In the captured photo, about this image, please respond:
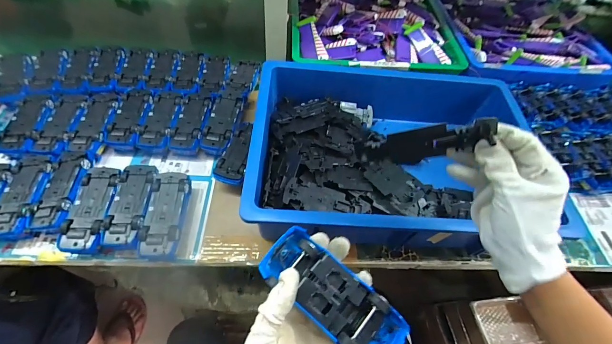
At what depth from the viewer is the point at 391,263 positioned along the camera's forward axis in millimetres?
457

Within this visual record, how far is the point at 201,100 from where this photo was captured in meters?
0.557

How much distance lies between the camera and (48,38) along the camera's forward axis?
4.402 feet

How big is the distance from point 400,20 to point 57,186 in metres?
0.693

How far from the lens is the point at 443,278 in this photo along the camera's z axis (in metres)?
1.160

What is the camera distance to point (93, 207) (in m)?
0.427

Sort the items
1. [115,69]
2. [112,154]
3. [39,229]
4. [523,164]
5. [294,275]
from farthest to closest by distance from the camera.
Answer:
[115,69]
[112,154]
[39,229]
[523,164]
[294,275]

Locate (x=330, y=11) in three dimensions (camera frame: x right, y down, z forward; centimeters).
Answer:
(5.5, -36.9, 67.8)

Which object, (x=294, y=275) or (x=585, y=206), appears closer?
(x=294, y=275)

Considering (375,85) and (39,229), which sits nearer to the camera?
(39,229)

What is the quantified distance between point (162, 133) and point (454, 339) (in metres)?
0.739

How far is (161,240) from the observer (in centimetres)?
41.0

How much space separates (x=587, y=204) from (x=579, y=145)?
0.382 feet

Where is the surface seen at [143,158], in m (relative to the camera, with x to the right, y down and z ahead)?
(-0.289, -0.024, 0.527)

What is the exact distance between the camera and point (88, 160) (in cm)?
47.0

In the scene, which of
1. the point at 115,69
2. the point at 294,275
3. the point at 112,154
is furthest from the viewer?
the point at 115,69

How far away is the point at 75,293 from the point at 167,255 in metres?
0.437

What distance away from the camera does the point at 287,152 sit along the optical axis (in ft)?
1.577

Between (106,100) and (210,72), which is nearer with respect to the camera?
(106,100)

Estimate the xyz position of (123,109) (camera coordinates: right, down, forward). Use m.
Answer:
(-0.330, -0.113, 0.535)

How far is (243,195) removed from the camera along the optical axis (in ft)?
1.240

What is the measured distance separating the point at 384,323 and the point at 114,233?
0.369 m

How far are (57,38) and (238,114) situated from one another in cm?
143.1
